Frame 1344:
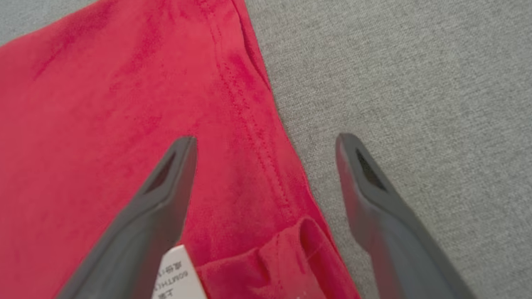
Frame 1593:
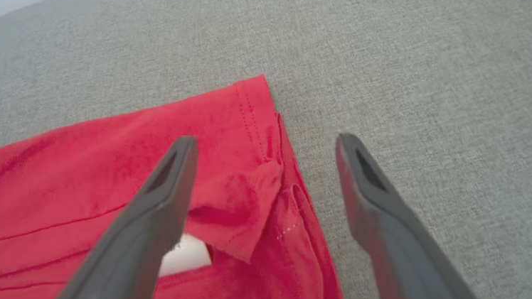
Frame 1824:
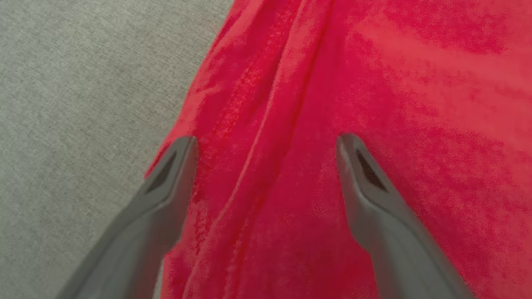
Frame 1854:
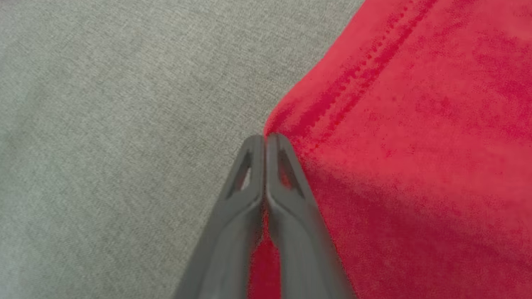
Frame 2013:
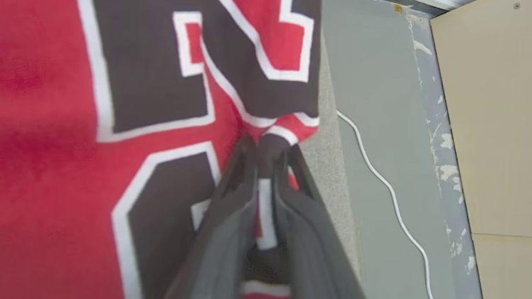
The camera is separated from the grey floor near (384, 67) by 79cm.
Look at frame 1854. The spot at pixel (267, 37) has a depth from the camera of 17cm.
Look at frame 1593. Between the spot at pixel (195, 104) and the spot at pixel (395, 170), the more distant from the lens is the spot at pixel (195, 104).
